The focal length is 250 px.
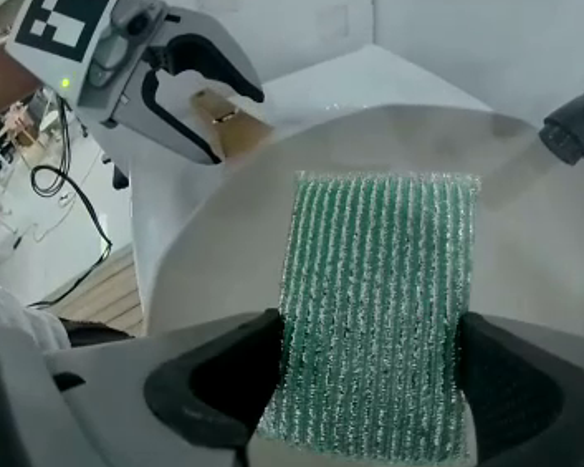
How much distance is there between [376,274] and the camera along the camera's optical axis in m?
0.09

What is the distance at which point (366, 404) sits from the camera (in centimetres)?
7.8

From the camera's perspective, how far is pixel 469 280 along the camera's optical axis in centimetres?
8.0

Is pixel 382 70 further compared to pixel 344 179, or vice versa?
pixel 382 70

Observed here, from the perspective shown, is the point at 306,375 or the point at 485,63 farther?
the point at 485,63

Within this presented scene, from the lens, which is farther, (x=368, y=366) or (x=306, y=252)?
(x=306, y=252)

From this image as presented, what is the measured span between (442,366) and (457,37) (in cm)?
37.4

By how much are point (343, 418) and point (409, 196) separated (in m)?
0.09

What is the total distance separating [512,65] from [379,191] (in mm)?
282

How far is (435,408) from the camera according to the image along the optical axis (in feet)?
0.24

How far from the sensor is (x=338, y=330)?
88 millimetres

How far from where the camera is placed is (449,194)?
0.09 metres

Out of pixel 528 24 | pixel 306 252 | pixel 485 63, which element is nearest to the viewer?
pixel 306 252

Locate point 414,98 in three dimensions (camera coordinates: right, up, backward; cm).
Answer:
(14.5, 16.6, -25.1)

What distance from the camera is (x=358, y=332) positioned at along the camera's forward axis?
0.09 meters

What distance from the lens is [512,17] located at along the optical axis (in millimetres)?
135

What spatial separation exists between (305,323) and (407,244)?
0.05 meters

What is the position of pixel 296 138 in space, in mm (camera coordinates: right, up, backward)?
(2, 84, -215)

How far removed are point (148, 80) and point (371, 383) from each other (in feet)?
0.81

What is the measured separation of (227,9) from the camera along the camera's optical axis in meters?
0.27

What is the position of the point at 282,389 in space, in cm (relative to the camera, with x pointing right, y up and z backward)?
(-0.6, -5.9, -9.2)

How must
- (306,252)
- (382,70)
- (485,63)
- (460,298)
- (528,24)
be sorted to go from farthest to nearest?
1. (382,70)
2. (485,63)
3. (528,24)
4. (306,252)
5. (460,298)

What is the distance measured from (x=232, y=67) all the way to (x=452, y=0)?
0.954 feet
